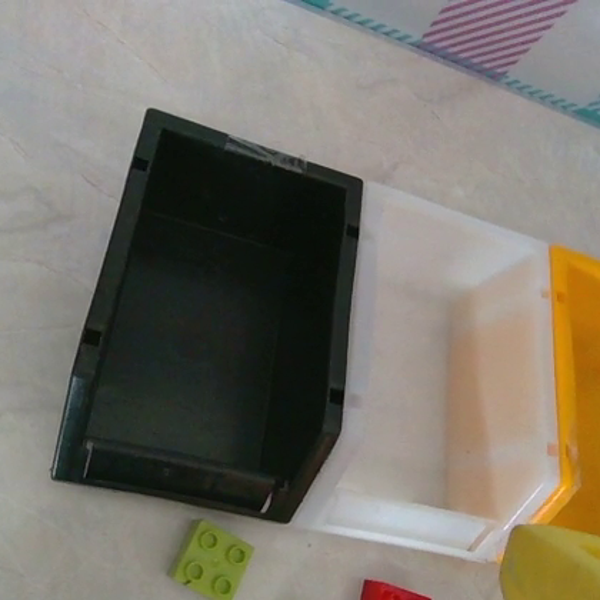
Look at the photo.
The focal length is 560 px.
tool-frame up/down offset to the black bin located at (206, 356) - 3 inches down
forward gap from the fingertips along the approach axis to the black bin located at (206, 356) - 9 inches
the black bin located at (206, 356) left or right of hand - Left
